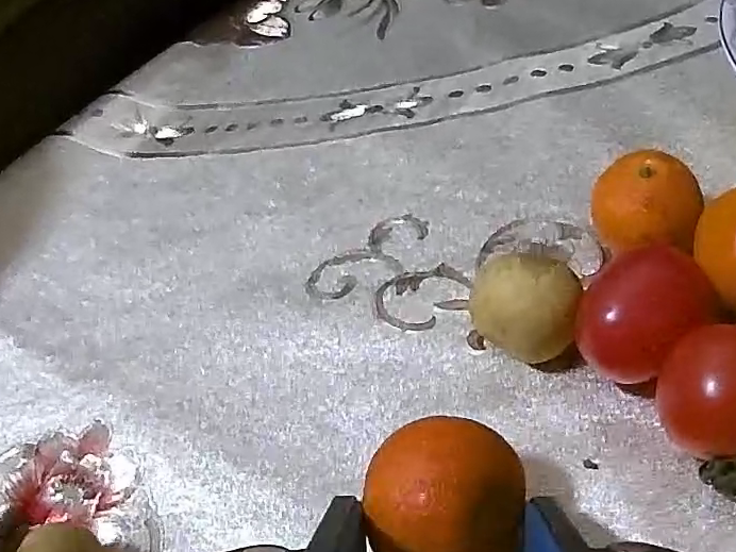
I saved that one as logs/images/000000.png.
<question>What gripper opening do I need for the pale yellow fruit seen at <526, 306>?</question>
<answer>approximately 2.7 cm</answer>
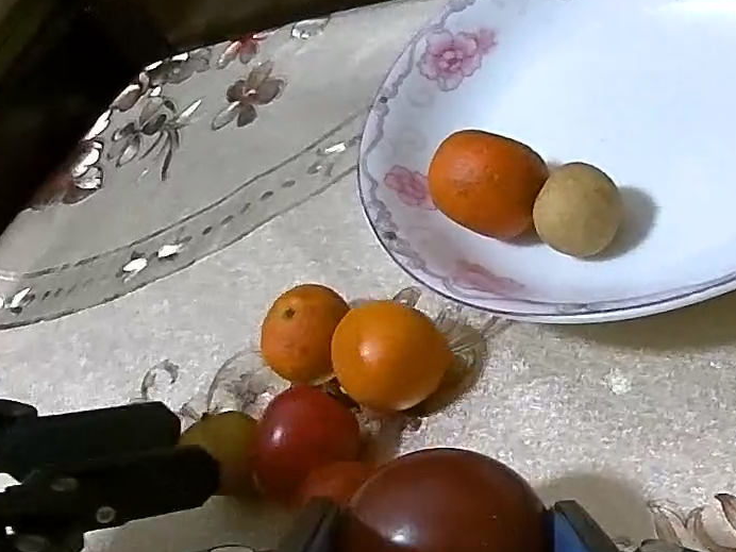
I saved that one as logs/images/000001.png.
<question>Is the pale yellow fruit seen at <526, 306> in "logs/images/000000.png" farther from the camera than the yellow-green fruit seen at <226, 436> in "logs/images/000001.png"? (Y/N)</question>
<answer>N</answer>
